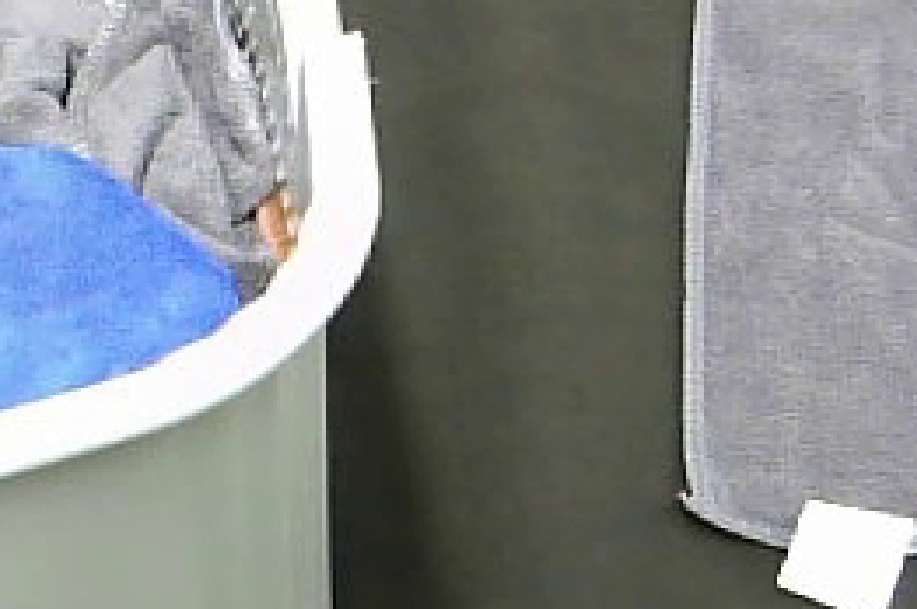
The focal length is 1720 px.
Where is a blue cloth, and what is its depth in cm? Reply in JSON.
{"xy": [15, 281], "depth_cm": 41.5}
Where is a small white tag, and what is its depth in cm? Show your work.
Position in the image: (848, 554)
Edge pixels: (792, 536), (897, 573)
Span in pixels = √((897 − 792)² + (573 − 536)²) = 111 px
Actual span ≈ 2.6 cm
Distance = focal length × actual span / span in pixels = 1720 × 2.6 / 111 = 40.3 cm
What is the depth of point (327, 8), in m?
0.331
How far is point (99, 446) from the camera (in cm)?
21.9
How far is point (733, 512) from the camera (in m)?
0.440
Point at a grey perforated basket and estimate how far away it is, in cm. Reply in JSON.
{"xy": [99, 561], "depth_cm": 24.9}
